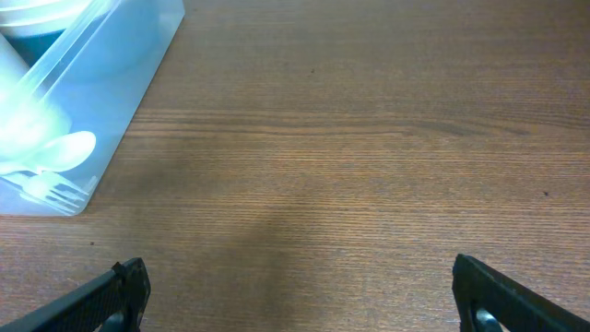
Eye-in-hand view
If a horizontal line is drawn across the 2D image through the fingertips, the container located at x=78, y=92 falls above it.
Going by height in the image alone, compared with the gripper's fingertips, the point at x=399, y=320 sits lower.
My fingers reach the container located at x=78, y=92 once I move 16 cm left, 3 cm up and 15 cm forward.
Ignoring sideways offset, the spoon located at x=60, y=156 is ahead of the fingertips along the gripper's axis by 12 cm.
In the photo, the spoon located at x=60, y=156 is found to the left of the gripper.
